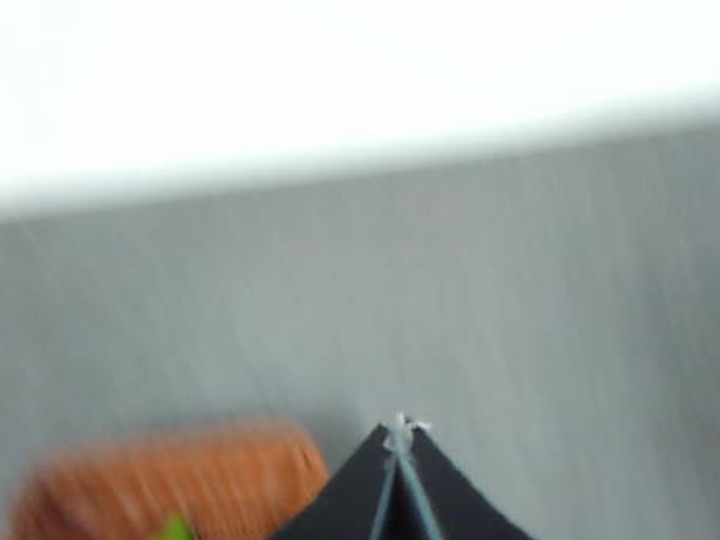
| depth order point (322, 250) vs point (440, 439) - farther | Point (322, 250). |
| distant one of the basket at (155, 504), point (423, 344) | Point (423, 344). |
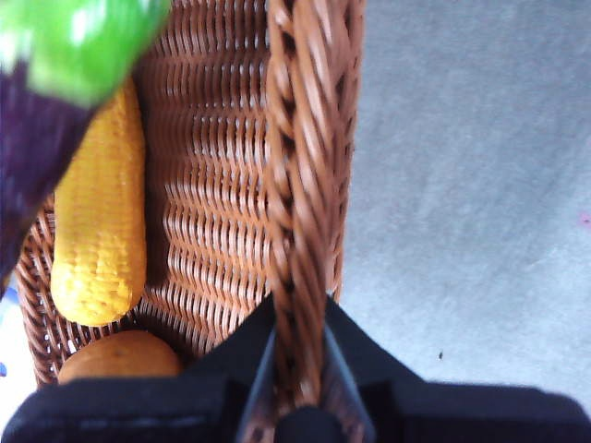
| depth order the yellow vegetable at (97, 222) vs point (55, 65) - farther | The yellow vegetable at (97, 222). |
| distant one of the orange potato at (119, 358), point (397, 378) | The orange potato at (119, 358). |
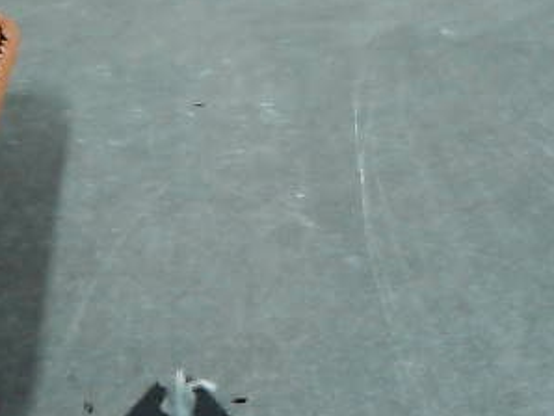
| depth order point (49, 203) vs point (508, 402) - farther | Point (49, 203). |
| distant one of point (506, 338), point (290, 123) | Point (290, 123). |
